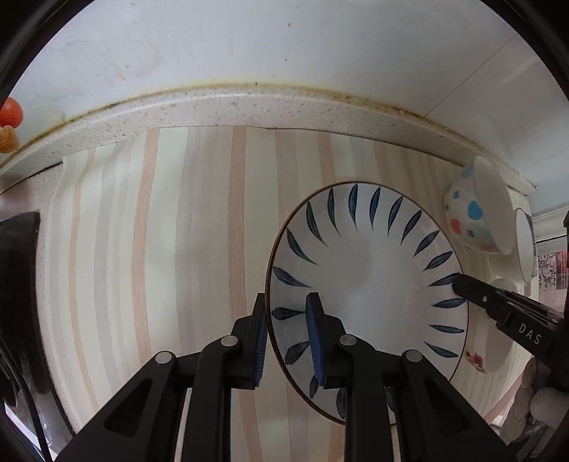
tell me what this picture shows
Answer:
a black gripper reaches over a white plate with blue leaf-like marks on a striped cloth, with some dotted cups off to the right.
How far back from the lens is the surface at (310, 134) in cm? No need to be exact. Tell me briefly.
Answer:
Depth: 20cm.
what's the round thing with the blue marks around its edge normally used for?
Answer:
serving or eating food
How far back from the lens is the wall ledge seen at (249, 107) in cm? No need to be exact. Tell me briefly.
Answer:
That's 18cm.
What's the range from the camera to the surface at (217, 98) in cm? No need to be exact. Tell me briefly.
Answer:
It's 17cm away.
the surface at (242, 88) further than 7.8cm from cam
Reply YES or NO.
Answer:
YES
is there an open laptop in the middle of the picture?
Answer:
no, there isn't
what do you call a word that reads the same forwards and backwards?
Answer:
a palindrome
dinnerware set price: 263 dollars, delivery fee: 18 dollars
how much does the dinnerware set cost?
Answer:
263 dollars
